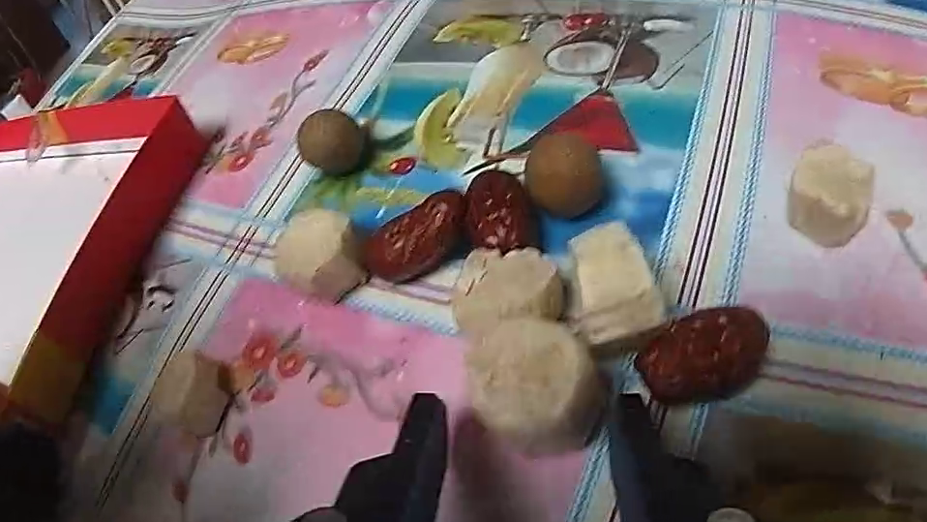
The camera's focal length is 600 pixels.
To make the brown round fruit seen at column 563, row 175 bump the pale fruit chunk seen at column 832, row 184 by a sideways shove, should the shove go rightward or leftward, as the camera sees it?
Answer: rightward
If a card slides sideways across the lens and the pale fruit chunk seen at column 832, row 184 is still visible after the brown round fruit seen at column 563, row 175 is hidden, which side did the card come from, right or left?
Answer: left
